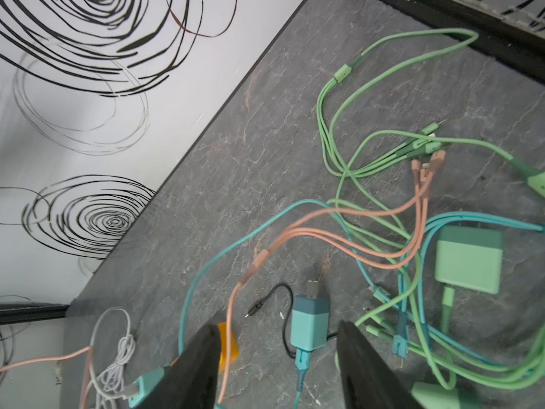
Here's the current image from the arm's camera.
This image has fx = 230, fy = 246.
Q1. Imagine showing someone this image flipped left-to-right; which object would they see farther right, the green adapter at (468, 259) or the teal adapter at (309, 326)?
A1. the teal adapter

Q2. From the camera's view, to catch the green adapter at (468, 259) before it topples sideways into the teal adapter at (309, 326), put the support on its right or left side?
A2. left

